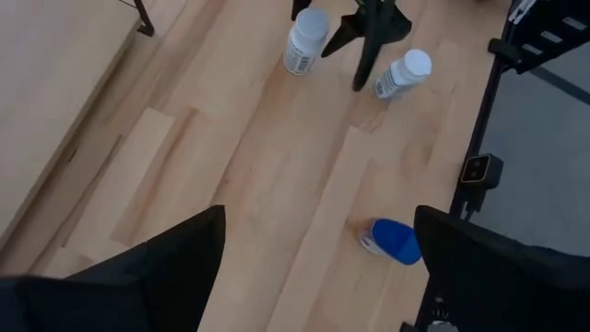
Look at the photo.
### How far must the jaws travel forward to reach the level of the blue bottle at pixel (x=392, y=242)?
The blue bottle at pixel (x=392, y=242) is 206 millimeters ahead.

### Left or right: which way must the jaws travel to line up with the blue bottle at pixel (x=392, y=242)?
Right.

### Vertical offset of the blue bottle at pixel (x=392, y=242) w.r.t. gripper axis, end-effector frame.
146 millimeters down in the tool frame.

